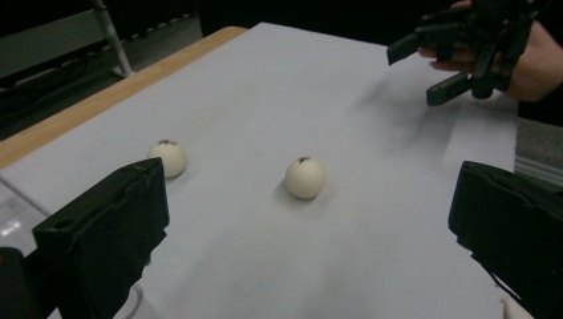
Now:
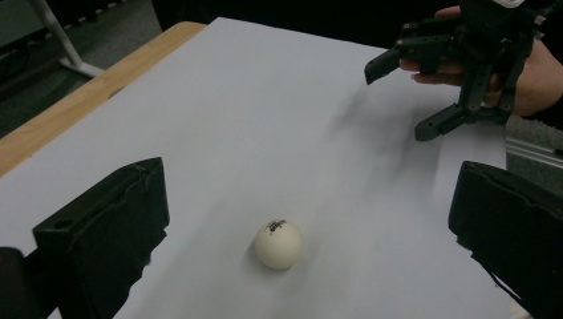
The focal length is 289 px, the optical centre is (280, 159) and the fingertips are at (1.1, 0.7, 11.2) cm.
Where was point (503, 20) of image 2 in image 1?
[503, 0]
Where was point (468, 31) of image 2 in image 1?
[476, 17]
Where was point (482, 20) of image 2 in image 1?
[490, 4]
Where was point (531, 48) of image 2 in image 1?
[530, 28]
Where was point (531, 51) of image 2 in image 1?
[530, 30]
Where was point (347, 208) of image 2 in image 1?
[365, 163]
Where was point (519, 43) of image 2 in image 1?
[520, 23]
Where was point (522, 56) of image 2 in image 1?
[522, 35]
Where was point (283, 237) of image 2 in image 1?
[310, 166]
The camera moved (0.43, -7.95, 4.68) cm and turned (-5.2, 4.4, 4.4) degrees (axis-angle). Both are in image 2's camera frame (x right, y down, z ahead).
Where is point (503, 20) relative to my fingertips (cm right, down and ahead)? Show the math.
Match in image 1: (503, 0)
Lens distortion: small
Corrected for the turn = (503, 0) rotated by (5.2, -4.4, -4.4) degrees = (467, -42)
Disparity in y = -42 - 20 = -62 px
Pixels from centre = -42 - 159 = -201 px
Depth = (focal length * move down - pixels from centre * move ahead) / disparity = (289 * (-7.95) - (-201) * 4.68) / (-62) = (-2297.55 - (-940.68)) / (-62) = -1356.87 / (-62) = 21.9 cm
Right of the camera ≈ 17.2 cm
Down from the camera ≈ -10.6 cm
Offset = (right, down, depth) - fingertips = (17.2, -10.6, 21.9) - (1.1, 0.7, 11.2) = (16.1, -11.3, 10.7) cm
Would the fingertips close on that exact spot? no
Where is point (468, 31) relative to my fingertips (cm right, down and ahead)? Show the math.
Match in image 1: (476, 17)
Lens distortion: small
Corrected for the turn = (476, 17) rotated by (5.2, -4.4, -4.4) degrees = (442, -24)
Disparity in y = -24 - 31 = -55 px
Pixels from centre = -24 - 159 = -183 px
Depth = (focal length * move down - pixels from centre * move ahead) / disparity = (289 * (-7.95) - (-183) * 4.68) / (-55) = (-2297.55 - (-856.44)) / (-55) = -1441.11 / (-55) = 26.2 cm
Right of the camera ≈ 17.3 cm
Down from the camera ≈ -11.8 cm
Offset = (right, down, depth) - fingertips = (17.3, -11.8, 26.2) - (1.1, 0.7, 11.2) = (16.2, -12.5, 15.0) cm
Would the fingertips close on that exact spot? no
